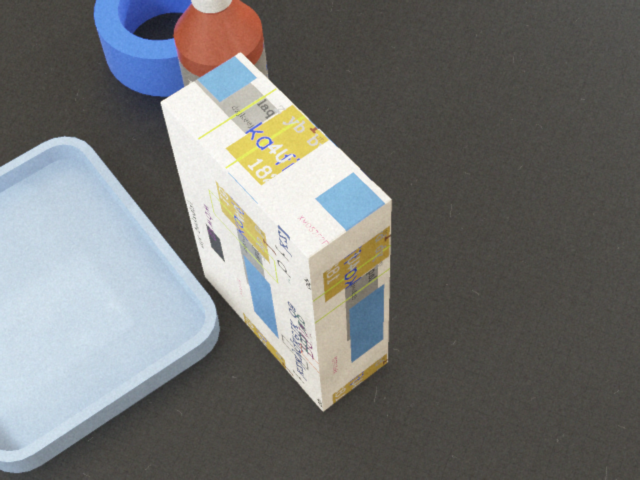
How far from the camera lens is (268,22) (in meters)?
1.00

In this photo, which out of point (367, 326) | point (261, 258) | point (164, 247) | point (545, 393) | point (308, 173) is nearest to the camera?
point (308, 173)

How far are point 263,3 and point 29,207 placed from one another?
282mm

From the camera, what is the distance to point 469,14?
1.00 meters

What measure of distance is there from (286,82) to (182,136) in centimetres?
28.9

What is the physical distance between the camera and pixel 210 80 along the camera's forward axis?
69.6 centimetres

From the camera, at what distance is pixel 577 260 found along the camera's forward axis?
865 mm

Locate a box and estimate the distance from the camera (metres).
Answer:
(285, 227), 0.637 metres

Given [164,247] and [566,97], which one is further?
[566,97]

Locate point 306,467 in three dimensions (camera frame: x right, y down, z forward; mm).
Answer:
(-9, 158, 787)

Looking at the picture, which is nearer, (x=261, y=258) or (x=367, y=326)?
(x=261, y=258)

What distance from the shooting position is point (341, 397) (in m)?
0.81

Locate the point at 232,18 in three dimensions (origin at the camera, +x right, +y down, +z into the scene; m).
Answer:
(-0.064, -0.161, 0.826)

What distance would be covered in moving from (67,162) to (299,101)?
199 mm

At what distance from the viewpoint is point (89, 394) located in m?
0.82

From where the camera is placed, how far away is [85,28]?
1.01 meters

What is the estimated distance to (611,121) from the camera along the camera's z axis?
3.061 ft

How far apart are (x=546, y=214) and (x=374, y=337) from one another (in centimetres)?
20.0
